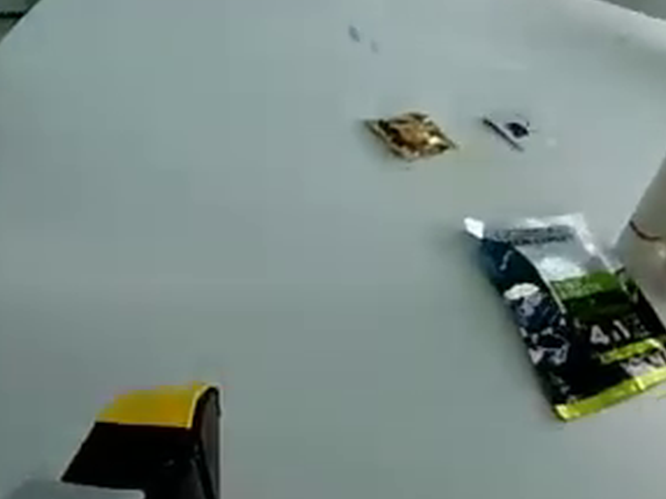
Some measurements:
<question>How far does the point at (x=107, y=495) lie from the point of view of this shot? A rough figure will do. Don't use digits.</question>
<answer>seventy-three millimetres</answer>
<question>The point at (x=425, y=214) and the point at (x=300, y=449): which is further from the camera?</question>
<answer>the point at (x=425, y=214)</answer>
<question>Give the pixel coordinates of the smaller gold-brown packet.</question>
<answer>(x=409, y=135)</answer>
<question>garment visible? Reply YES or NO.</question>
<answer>NO</answer>
